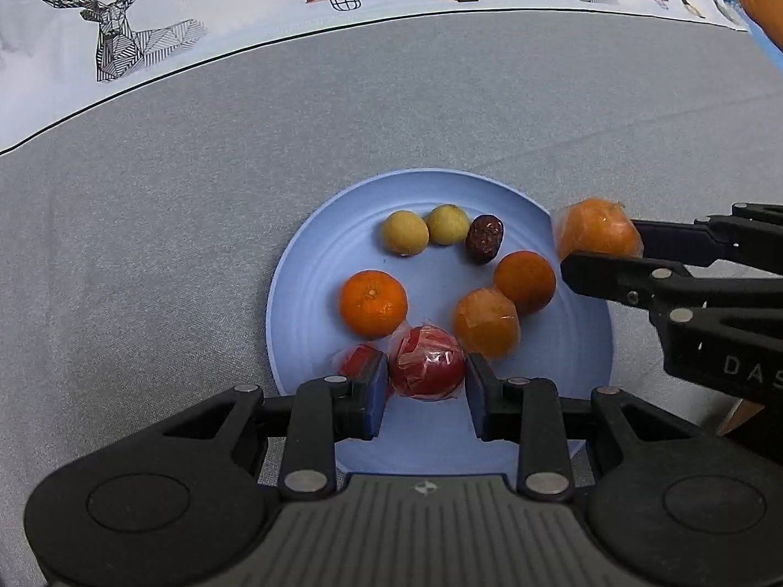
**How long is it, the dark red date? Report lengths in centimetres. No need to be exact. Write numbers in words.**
Three centimetres

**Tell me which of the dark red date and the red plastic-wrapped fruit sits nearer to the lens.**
The red plastic-wrapped fruit

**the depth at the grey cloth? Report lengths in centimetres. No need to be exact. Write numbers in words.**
Twenty-four centimetres

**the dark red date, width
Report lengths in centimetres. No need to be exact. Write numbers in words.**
Two centimetres

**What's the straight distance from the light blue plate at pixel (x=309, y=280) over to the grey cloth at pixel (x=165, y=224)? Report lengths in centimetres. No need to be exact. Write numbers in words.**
Twelve centimetres

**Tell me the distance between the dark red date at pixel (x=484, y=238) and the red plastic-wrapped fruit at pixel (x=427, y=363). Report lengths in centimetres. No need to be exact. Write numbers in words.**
Twelve centimetres

